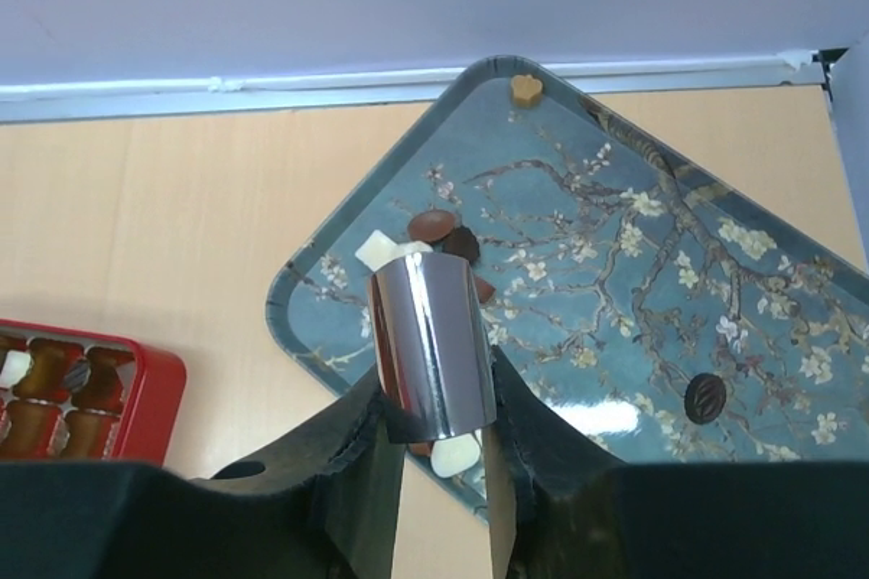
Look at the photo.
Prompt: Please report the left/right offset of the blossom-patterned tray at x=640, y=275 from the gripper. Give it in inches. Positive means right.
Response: 5.4

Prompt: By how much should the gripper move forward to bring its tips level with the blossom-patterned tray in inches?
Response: 7.9

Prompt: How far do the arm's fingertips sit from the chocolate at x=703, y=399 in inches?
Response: 11.7

